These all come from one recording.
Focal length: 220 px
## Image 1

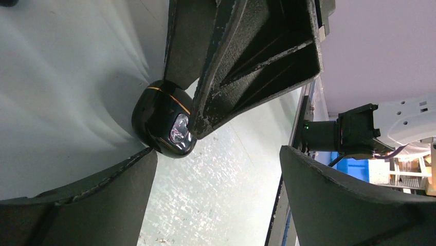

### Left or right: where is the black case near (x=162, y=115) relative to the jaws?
left

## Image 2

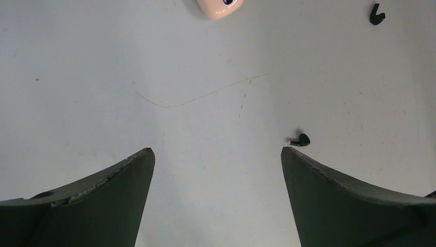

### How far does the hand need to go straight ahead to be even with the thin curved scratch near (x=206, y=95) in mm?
119

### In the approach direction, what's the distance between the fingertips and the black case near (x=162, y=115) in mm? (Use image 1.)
10

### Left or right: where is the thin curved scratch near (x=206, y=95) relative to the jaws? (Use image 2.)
left

